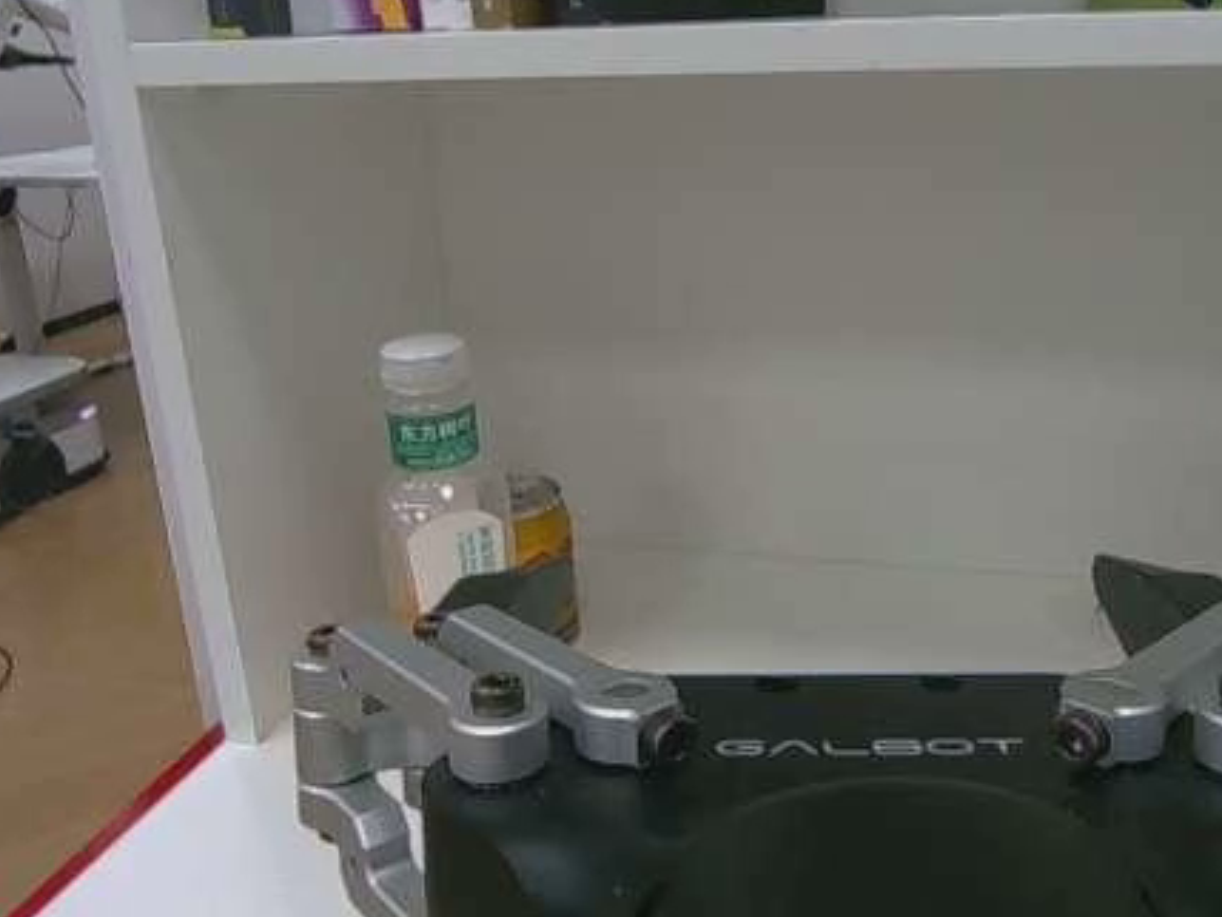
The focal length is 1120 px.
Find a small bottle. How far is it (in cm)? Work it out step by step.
Pixel: (445, 531)
Endpoints: (389, 480), (499, 472)
Size in pixels = sqrt((499 - 389)**2 + (480 - 472)**2) = 110 px
Real size ~ 5.1 cm
Depth = focal length * real size / size in pixels = 1120 * 5.1 / 110 = 51.9 cm
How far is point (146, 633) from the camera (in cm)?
211.9
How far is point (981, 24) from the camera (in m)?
0.386
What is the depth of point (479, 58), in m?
0.429
